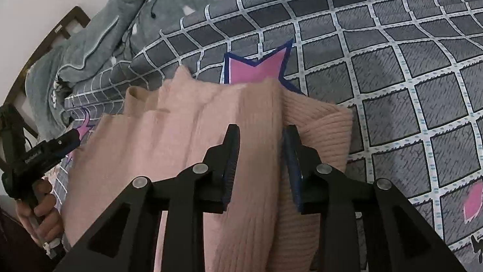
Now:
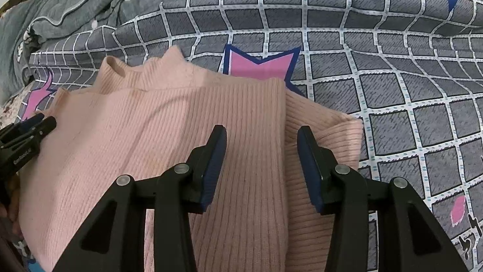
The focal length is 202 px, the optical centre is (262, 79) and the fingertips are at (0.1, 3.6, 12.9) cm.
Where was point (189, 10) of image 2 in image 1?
[184, 31]
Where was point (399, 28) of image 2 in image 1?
out of view
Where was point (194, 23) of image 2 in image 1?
[194, 40]
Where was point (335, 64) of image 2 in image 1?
[327, 50]
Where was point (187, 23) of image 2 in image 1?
[188, 42]
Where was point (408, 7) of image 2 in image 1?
out of view
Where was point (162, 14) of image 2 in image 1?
[165, 40]
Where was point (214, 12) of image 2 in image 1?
[205, 27]
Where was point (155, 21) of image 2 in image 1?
[160, 47]
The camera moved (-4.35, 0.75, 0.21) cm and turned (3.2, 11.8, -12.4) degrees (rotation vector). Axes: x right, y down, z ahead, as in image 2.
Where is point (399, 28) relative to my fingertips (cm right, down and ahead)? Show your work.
Same point in image 1: out of view, so can't triangulate
Estimated depth: about 18.4 cm
Right of the camera: about 15.5 cm
Down from the camera: about -5.8 cm
Offset = (right, down, depth) - fingertips = (15.5, -5.8, 18.4) - (0.1, 3.6, 12.9) = (15.4, -9.4, 5.5) cm
Would closing now pinch that exact spot? no
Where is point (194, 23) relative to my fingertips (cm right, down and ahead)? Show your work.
Same point in image 1: (194, 40)
Lens distortion: small
Corrected for the turn = (194, 40) rotated by (-3.2, -11.8, 12.4) degrees = (155, 29)
Disparity in x = 155 - 194 = -39 px
Pixels from centre = 155 - 262 = -107 px
Depth = (focal length * move right - pixels from centre * move ahead) / disparity = (202 * (-4.35) - (-107) * 0.21) / (-39) = (-878.7 - (-22.47)) / (-39) = -856.23 / (-39) = 22.0 cm
Right of the camera: about -7.8 cm
Down from the camera: about -6.6 cm
Offset = (right, down, depth) - fingertips = (-7.8, -6.6, 22.0) - (0.1, 3.6, 12.9) = (-7.9, -10.2, 9.1) cm
Would closing now pinch that exact spot? no
